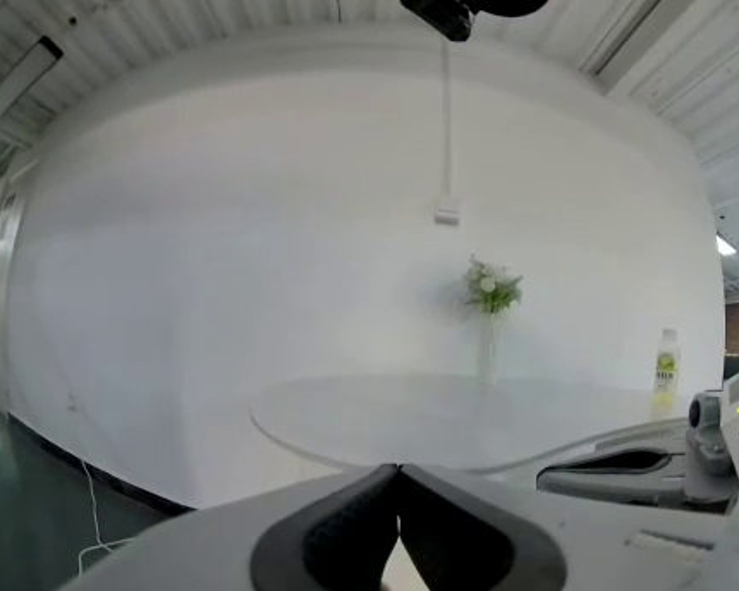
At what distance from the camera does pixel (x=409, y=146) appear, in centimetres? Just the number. 94
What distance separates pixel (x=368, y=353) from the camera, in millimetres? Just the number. 822
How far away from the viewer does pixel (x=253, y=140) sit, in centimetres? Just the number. 98
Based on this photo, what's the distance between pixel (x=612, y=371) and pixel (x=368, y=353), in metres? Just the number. 0.98
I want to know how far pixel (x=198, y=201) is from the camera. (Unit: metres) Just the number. 0.95
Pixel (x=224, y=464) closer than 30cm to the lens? No.
